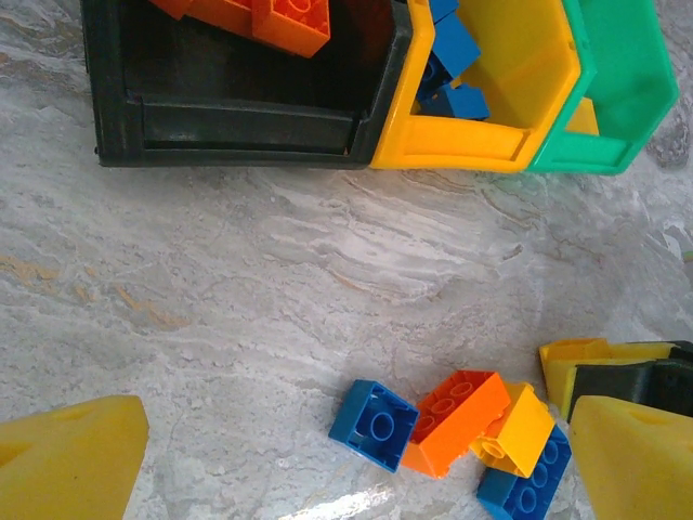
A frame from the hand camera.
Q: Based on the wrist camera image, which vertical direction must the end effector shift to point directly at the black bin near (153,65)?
up

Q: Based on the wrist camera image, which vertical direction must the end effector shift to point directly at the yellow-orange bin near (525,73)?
up

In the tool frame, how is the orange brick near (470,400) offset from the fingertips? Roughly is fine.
right: 0.06 metres, down: 0.09 metres and forward: 0.10 metres

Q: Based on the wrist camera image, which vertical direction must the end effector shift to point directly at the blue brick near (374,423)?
down

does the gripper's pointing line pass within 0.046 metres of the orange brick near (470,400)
no

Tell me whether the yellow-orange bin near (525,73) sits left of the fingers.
no

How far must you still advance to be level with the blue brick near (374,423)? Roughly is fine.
0.09 metres

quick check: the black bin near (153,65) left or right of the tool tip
left

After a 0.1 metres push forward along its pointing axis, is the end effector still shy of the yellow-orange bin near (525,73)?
yes

